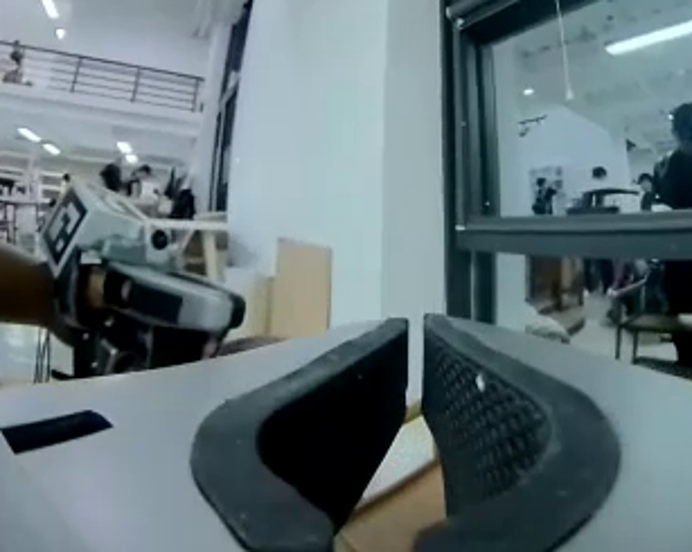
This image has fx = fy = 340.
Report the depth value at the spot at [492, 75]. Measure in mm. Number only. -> 1004
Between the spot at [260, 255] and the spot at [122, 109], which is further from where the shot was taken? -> spot at [122, 109]
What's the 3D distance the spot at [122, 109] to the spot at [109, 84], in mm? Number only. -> 491
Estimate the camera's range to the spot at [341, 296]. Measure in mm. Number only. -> 1194
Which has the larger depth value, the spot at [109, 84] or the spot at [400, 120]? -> spot at [109, 84]
